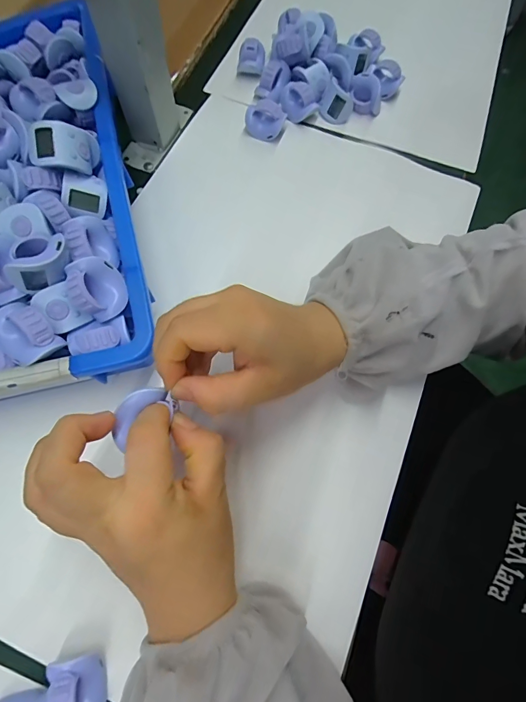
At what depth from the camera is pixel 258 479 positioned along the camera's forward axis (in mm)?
284

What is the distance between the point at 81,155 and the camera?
0.276m

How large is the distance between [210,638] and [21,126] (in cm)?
35.4

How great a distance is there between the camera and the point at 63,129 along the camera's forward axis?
26.6 centimetres

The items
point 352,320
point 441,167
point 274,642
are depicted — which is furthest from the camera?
point 441,167

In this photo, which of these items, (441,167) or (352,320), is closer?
(352,320)

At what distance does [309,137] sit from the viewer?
40.8cm

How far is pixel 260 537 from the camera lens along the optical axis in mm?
267

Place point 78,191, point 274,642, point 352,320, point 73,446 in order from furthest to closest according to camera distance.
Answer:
1. point 78,191
2. point 352,320
3. point 274,642
4. point 73,446

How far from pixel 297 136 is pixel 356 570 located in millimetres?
416

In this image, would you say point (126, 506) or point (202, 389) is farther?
point (202, 389)

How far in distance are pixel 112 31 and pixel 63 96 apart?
6.4 centimetres

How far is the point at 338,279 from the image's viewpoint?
0.864ft

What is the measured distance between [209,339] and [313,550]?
0.180 metres

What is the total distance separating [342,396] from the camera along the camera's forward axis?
0.301 meters

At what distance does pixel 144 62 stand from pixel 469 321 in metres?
0.337

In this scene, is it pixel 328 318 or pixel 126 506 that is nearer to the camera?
pixel 126 506

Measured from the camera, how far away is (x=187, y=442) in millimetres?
206

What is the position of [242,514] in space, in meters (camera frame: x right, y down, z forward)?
(-0.015, 0.118, 0.271)

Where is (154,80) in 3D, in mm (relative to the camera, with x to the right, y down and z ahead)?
(-98, -243, 337)

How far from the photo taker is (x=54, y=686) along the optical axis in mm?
210

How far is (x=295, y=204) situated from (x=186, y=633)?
44.2cm

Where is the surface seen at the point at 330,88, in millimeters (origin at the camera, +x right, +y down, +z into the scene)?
(72, -280, 401)
